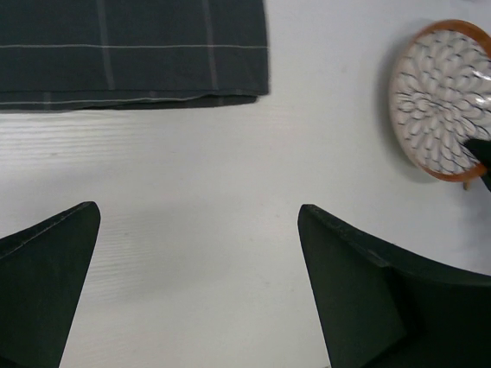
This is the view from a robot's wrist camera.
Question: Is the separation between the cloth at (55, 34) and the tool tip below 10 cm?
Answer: nope

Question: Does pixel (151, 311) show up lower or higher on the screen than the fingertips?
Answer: Pixel (151, 311) is lower in the image.

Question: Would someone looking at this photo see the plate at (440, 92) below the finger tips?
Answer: Nope.

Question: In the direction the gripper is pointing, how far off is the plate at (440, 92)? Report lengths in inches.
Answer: Around 11.2 in forward.

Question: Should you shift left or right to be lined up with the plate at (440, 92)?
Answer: It's right for the plate at (440, 92).

